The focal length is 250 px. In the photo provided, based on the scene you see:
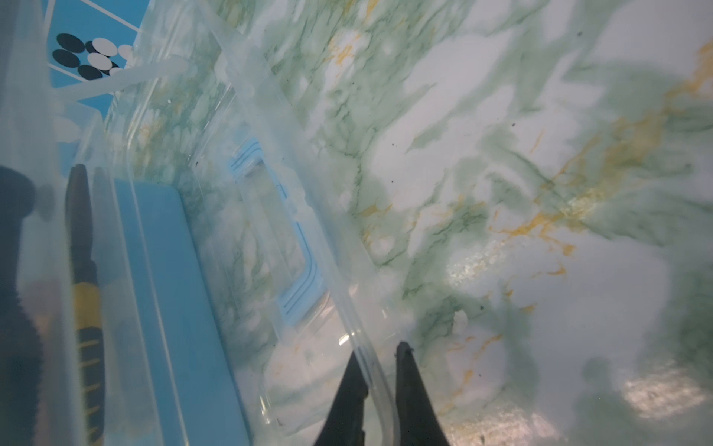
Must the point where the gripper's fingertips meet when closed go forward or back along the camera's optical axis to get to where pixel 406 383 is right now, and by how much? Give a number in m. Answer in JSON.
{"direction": "back", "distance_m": 0.022}

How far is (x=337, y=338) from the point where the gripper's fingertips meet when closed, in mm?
63

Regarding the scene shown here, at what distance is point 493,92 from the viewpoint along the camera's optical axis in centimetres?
11.2

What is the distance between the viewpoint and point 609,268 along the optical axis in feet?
0.30

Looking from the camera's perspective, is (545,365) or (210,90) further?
(210,90)

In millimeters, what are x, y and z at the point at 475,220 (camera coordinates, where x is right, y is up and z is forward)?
(45, -2, 114)

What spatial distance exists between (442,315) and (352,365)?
57mm

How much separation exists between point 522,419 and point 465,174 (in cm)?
9.9

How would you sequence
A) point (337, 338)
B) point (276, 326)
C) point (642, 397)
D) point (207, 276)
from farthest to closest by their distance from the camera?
point (207, 276)
point (276, 326)
point (337, 338)
point (642, 397)

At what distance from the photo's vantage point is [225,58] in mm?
221

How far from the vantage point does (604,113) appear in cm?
9.3

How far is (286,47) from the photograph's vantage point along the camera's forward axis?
183 mm

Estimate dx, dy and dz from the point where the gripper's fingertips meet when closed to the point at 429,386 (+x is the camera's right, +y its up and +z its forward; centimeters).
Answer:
(2.7, -2.7, 2.8)

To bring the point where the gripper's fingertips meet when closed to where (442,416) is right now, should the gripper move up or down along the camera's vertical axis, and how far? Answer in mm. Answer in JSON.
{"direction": "down", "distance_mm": 39}

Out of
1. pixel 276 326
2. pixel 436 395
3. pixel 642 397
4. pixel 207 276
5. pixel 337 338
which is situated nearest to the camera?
pixel 642 397

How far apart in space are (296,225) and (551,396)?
0.505 ft

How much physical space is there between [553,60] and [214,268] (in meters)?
0.27

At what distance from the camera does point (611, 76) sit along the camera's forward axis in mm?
92

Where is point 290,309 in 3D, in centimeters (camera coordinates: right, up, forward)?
(-5.9, -5.9, 17.0)

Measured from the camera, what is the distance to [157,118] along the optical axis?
0.970 ft

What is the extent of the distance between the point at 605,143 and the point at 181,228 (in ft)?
1.02

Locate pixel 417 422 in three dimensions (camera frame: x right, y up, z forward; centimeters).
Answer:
(1.0, -4.7, 6.1)

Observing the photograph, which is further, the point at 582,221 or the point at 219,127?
the point at 219,127

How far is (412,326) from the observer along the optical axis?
127 mm

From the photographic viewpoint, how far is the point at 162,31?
0.30 metres

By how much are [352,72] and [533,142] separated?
108 mm
